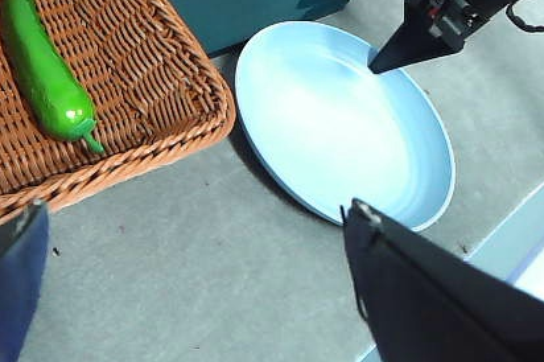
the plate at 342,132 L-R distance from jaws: 119 millimetres to the right.
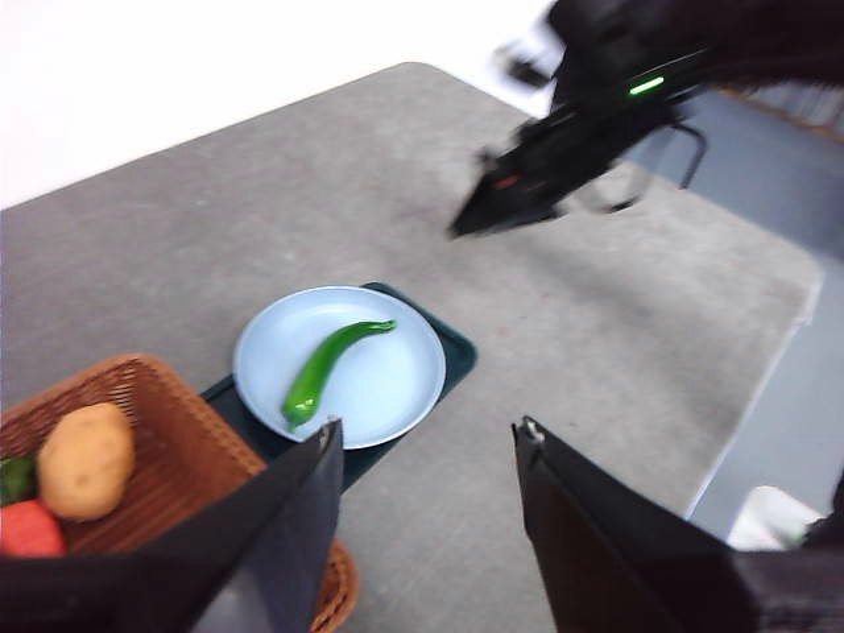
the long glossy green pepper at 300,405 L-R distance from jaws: 121 millimetres to the left.
